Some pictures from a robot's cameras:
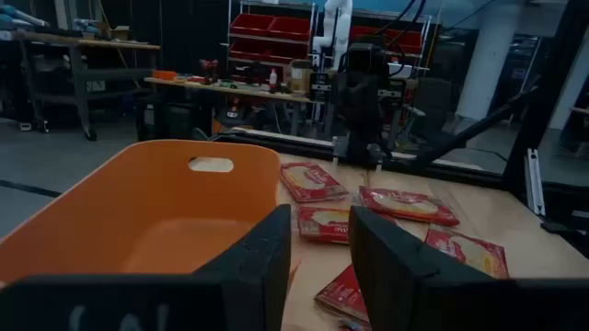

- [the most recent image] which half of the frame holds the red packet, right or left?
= right
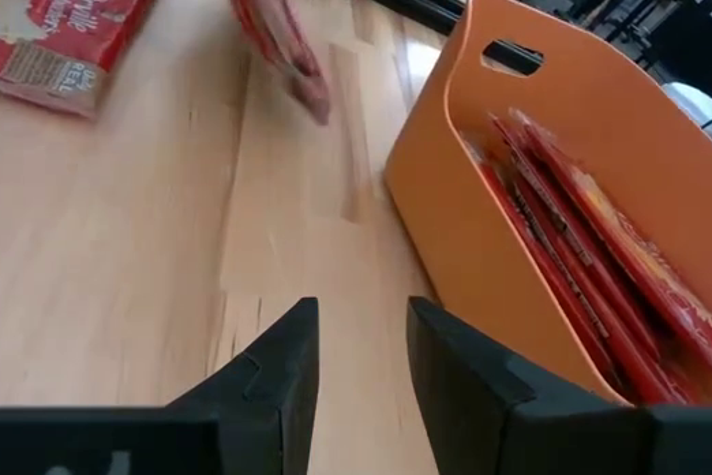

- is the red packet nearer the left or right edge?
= right
